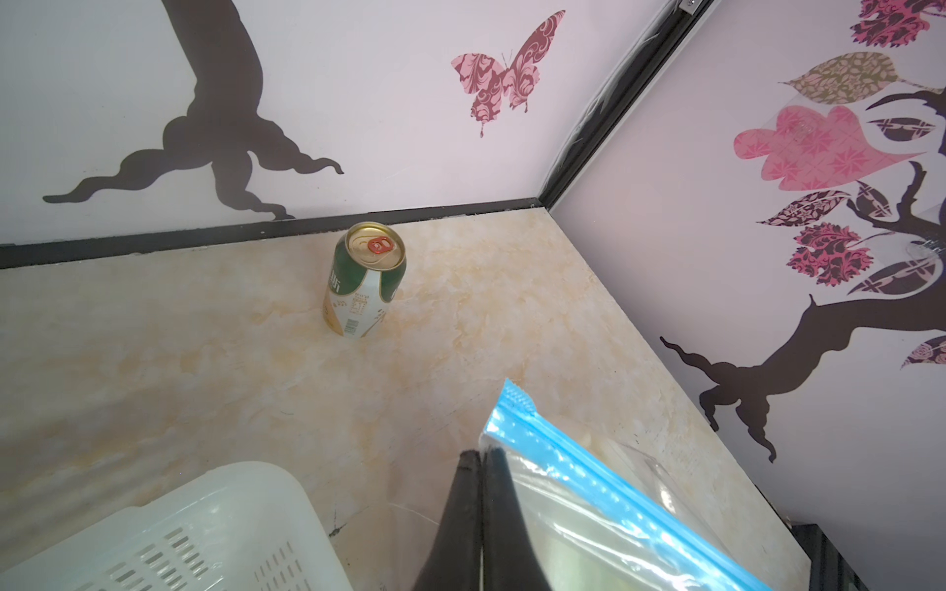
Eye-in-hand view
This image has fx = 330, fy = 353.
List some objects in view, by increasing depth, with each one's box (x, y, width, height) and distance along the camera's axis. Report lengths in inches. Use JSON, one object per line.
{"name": "white plastic basket", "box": [0, 462, 351, 129], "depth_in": 7.7}
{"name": "green beverage can", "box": [323, 222, 83, 115], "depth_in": 11.2}

